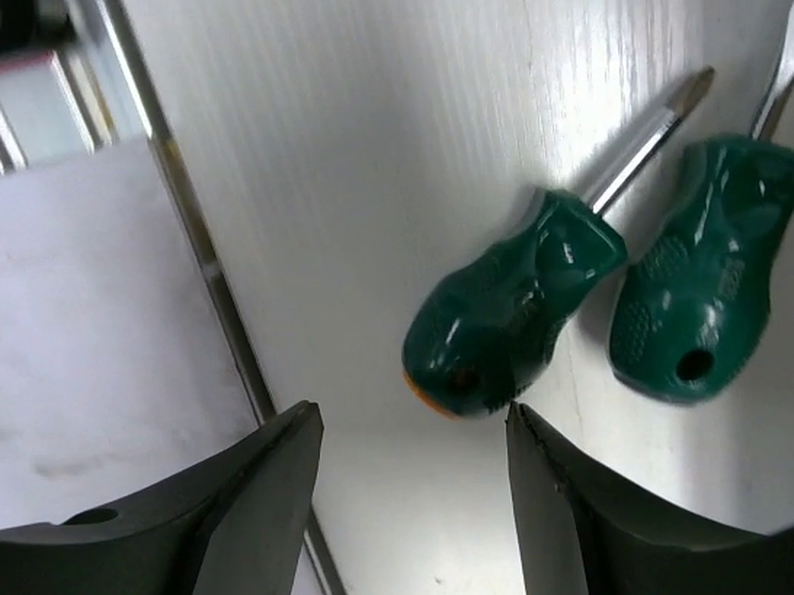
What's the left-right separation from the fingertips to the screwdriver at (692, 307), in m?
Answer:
0.061 meters to the right, more or less.
